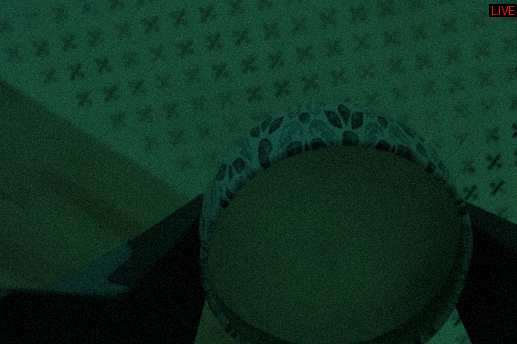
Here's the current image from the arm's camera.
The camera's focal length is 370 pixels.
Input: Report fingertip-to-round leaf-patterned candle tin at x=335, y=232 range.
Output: 25 mm
